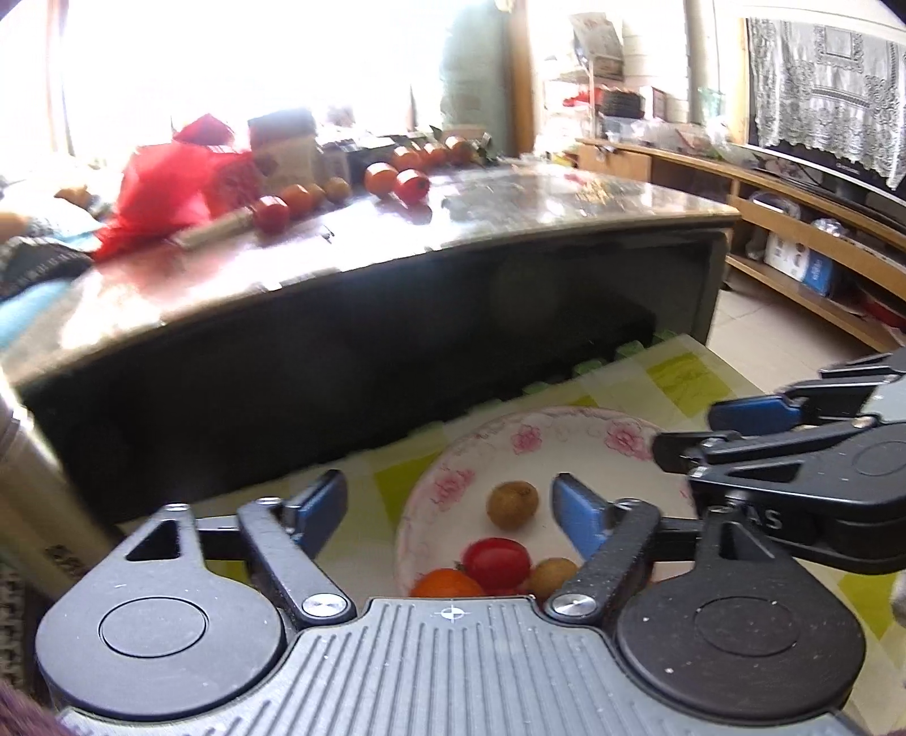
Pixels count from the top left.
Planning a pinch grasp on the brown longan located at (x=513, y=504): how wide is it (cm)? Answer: Something like 2.9 cm.
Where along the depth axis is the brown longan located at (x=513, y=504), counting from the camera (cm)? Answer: I'd estimate 21.2 cm.
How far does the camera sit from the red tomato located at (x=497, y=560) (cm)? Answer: That's 18.6 cm.
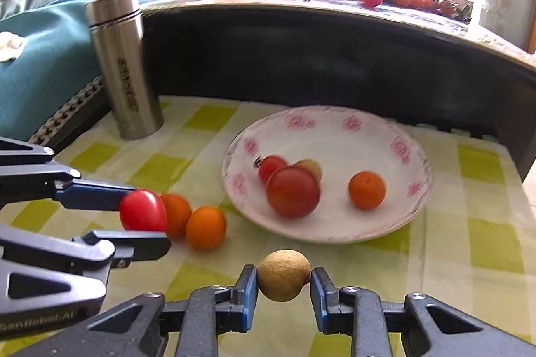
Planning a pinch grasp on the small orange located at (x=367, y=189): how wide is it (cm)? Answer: Something like 3.1 cm.
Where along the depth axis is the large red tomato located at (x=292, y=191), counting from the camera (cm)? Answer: I'd estimate 22.4 cm.
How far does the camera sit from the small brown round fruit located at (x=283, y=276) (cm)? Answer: That's 13.2 cm.
